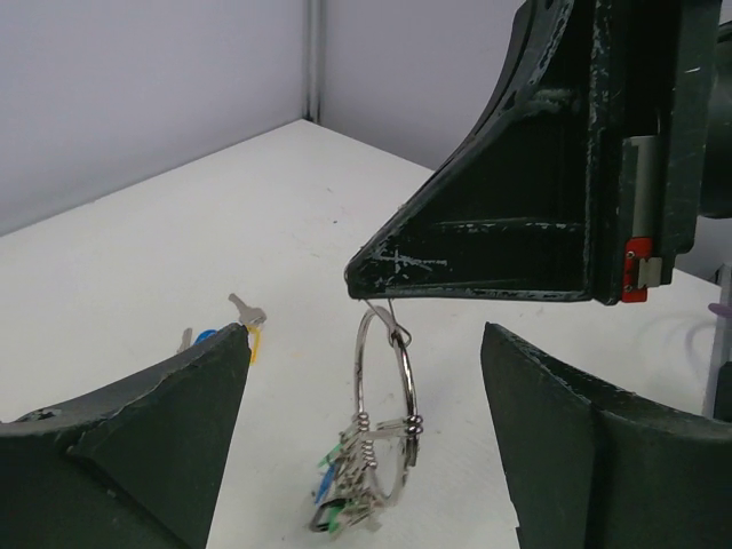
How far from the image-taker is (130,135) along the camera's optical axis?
608mm

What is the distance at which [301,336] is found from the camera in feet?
1.428

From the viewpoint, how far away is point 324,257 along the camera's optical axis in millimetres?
528

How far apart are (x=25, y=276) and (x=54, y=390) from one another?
16.7cm

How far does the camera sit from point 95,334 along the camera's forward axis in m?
0.415

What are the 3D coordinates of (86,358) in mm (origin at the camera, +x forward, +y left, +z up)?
(394, 249, -71)

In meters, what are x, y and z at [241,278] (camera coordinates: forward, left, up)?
(0.490, 0.136, 0.001)

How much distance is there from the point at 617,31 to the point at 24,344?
1.589ft

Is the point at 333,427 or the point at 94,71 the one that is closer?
the point at 333,427

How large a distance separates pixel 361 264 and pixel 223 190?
516 millimetres

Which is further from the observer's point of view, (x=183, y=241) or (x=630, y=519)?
(x=183, y=241)

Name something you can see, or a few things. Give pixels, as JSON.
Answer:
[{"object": "keyring", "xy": [384, 389]}]

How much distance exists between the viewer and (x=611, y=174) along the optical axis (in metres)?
0.130

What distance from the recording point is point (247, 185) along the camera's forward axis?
0.634 meters

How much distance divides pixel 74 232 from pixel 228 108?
31.9 centimetres

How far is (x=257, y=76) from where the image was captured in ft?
2.428

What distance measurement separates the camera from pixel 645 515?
63mm

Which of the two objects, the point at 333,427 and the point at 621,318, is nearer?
the point at 333,427
